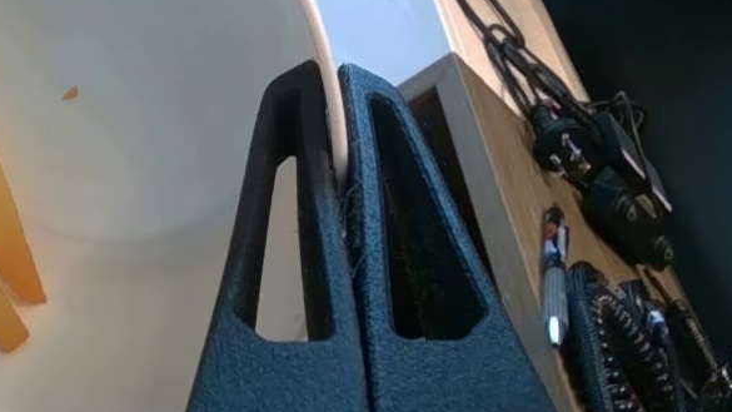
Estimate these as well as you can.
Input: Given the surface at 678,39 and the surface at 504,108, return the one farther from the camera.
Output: The surface at 678,39.
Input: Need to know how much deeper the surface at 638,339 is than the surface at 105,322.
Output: ~11.5 inches.
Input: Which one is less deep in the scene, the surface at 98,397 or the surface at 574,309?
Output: The surface at 98,397.
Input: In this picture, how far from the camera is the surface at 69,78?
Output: ~6.4 inches.
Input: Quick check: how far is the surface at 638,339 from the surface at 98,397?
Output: ~14.1 inches.
